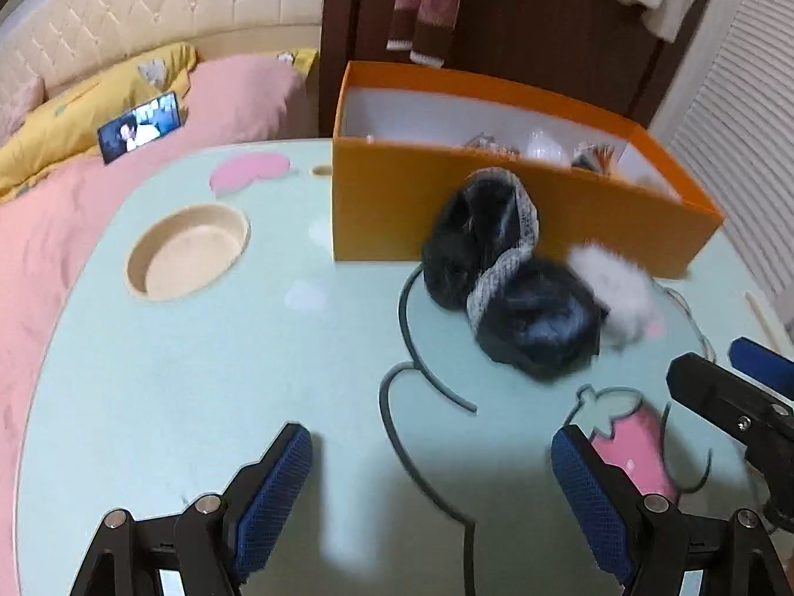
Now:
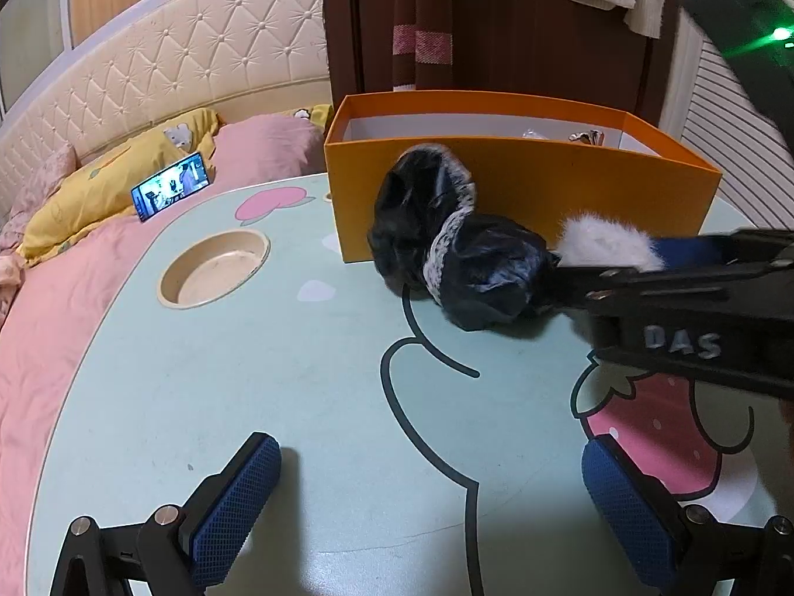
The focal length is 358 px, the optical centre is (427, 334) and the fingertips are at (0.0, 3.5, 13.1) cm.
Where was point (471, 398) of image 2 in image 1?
[468, 435]
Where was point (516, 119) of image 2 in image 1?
[526, 114]
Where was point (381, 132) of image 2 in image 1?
[381, 111]
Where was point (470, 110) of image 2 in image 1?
[484, 100]
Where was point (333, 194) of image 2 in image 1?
[335, 191]
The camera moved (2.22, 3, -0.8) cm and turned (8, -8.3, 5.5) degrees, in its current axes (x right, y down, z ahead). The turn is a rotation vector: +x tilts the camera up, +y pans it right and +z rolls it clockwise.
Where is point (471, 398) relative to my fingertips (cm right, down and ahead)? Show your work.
In image 1: (468, 435)
Lens distortion: small
Without the rotation = (468, 435) rotated by (-8, 8.3, -5.5) degrees = (538, 488)
Parallax in y = 488 − 398 = 90 px
Pixels from centre = 488 − 334 = 154 px
Depth = (focal length × move down − pixels from centre × move ahead) ÷ parallax = (358 × 3 − 154 × (-0.8)) ÷ 90 = (1074 − (-123.2)) ÷ 90 = 1197.2 ÷ 90 = 13.3 cm
Right of the camera = (x − centre x) × depth ÷ focal length = (471 − 427) × 13.3 ÷ 358 = 1.6 cm
Down from the camera = (y − centre y) × depth ÷ focal length = (398 − 334) × 13.3 ÷ 358 = 2.4 cm
Offset = (right, down, depth) − fingertips = (1.6, 2.4, 13.3) − (0.0, 3.5, 13.1) = (1.6, -1.1, 0.2) cm
Between the fingers? maybe
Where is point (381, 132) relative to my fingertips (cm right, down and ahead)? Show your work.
In image 1: (381, 111)
Lens distortion: too large to triangulate
Depth ≈ 24.1 cm
Right of the camera ≈ -3.6 cm
Down from the camera ≈ -15.4 cm
Offset = (right, down, depth) − fingertips = (-3.6, -15.4, 24.1) − (0.0, 3.5, 13.1) = (-3.6, -18.9, 11.0) cm
Between the fingers? no
